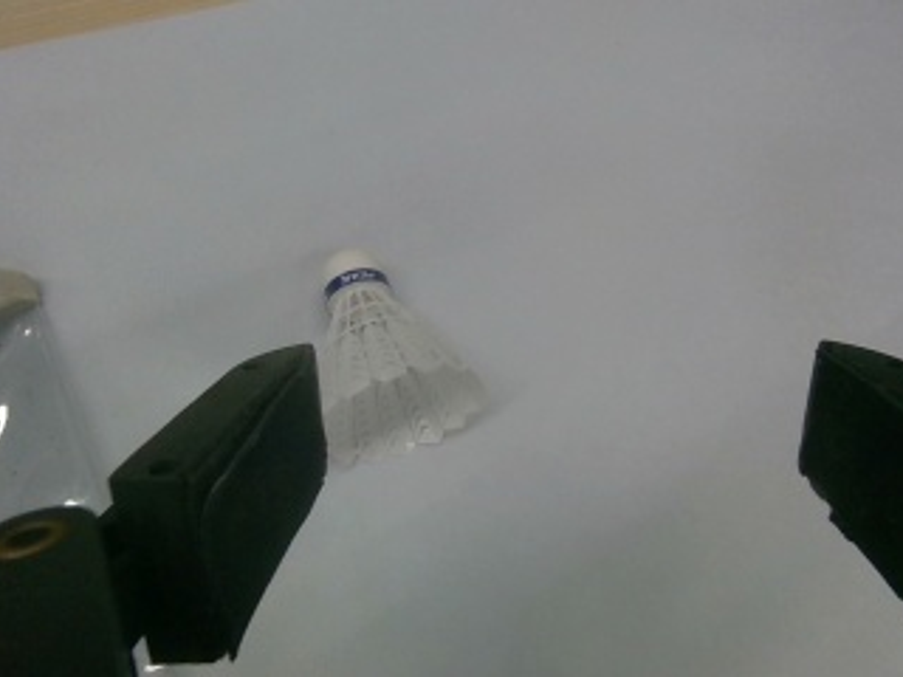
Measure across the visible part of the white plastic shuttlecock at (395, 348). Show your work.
Physical size: about 6.8 cm
Edge pixels: (385, 277), (410, 447)
Apparent size = sqrt((410 - 385)^2 + (447 - 277)^2) = 172 px
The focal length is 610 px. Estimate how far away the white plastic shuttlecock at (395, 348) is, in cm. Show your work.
Distance = focal length * physical size / apparent size = 610 * 6.8 / 172 = 24.1 cm
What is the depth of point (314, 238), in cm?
25.9
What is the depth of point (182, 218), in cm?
24.8
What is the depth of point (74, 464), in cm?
21.2
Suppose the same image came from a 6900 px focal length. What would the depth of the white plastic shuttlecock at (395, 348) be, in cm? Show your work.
Distance = focal length * physical size / apparent size = 6900 * 6.8 / 172 = 272.8 cm
